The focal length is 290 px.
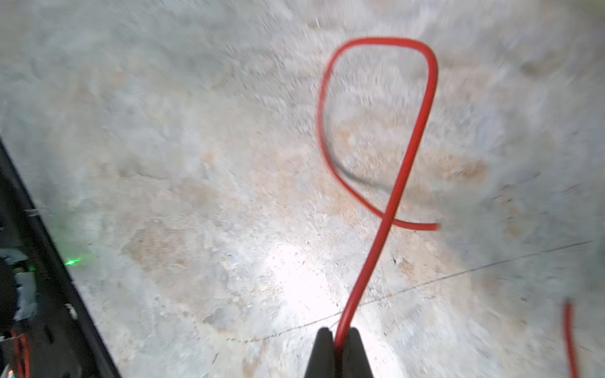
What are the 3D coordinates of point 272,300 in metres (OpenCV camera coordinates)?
(-0.018, 0.067, 0.197)

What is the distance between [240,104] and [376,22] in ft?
0.34

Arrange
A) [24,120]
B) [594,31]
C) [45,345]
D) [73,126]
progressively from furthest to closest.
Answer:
1. [24,120]
2. [73,126]
3. [45,345]
4. [594,31]

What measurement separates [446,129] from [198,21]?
19.7 centimetres

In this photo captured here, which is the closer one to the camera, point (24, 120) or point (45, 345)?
point (45, 345)

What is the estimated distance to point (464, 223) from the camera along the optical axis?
0.15m

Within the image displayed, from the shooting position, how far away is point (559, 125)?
13.9 cm

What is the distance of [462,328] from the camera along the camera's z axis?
6.05 inches

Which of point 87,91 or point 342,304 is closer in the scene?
point 342,304

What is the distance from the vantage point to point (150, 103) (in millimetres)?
246

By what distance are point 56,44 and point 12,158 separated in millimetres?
108

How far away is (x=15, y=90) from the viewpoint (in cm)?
31.0

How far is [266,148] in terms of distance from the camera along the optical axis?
0.20 m

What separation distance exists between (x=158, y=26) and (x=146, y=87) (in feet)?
0.15

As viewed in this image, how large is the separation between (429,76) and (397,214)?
77 millimetres

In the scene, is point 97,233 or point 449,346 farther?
point 97,233

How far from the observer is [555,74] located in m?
0.14

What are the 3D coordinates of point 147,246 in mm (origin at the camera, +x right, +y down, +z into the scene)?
(-115, 40, 239)

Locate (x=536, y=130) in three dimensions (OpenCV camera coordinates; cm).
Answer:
(12.4, -2.9, 14.3)

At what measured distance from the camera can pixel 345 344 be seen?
87mm

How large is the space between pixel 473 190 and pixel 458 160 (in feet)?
0.06

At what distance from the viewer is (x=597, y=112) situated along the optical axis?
13.3cm

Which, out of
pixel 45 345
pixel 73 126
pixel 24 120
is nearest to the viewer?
pixel 45 345
